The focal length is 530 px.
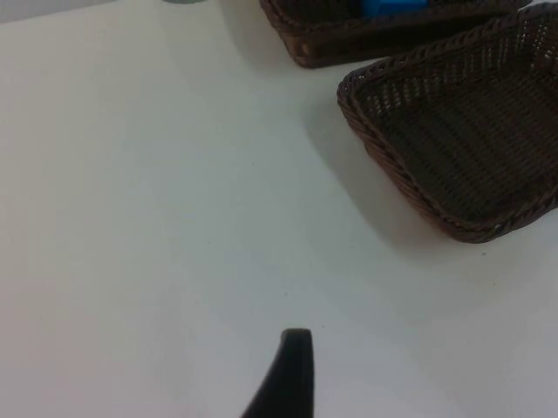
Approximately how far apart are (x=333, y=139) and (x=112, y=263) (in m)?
0.237

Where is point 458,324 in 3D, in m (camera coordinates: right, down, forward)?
(0.141, 0.085, 0.431)

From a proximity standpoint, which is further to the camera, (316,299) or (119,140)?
(119,140)

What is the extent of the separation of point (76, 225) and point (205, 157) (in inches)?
5.06

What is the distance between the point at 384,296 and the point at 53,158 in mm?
318

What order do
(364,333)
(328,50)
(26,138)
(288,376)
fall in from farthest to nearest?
(328,50) > (26,138) > (364,333) > (288,376)

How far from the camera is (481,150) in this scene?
1.673 ft

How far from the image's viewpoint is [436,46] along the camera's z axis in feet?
1.671

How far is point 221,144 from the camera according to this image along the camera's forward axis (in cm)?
51.1

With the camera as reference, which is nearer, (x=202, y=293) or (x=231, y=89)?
(x=202, y=293)

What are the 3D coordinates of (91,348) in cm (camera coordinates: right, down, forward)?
(-14.2, 9.7, 40.1)

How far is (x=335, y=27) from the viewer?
504 mm

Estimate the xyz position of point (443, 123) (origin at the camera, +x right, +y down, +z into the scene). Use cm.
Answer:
(15.7, -9.3, 52.4)

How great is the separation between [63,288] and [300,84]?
0.305 metres

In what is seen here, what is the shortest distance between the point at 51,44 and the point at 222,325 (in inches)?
14.18

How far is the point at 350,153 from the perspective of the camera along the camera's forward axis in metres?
0.516

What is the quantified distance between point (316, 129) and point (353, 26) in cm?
10.1

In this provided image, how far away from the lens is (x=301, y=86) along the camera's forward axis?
1.829 feet

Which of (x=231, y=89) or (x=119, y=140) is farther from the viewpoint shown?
(x=231, y=89)

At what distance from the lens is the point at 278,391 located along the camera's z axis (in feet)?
0.292

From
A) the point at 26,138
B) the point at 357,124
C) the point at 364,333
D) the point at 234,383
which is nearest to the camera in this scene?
the point at 234,383

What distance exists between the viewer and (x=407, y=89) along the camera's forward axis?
1.682 feet

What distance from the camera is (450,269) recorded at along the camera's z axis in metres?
0.457
